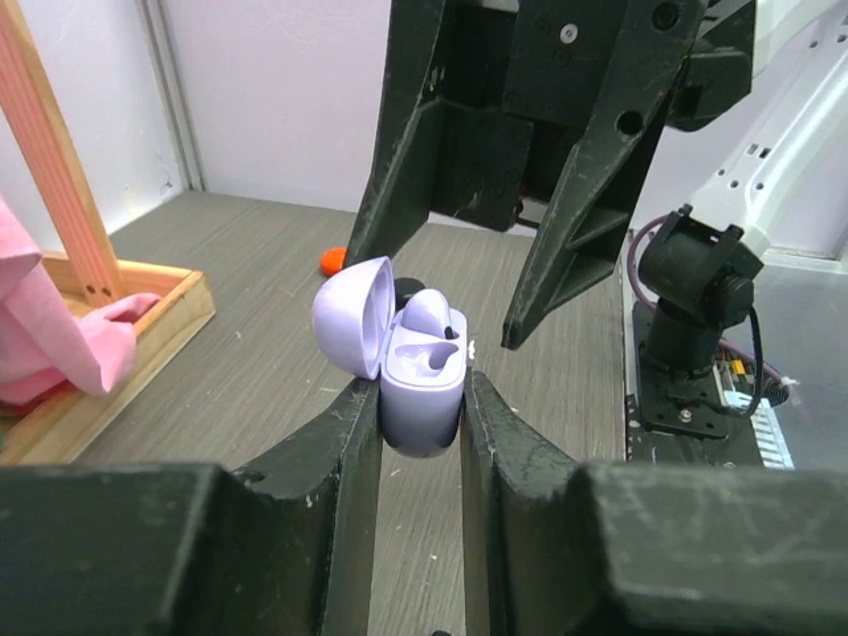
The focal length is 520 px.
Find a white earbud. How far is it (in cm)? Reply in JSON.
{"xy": [428, 310], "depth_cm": 13.7}
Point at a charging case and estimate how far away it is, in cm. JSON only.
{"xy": [361, 334], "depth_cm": 11.5}
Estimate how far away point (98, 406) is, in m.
0.430
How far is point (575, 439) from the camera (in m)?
0.439
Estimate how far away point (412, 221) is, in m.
0.211
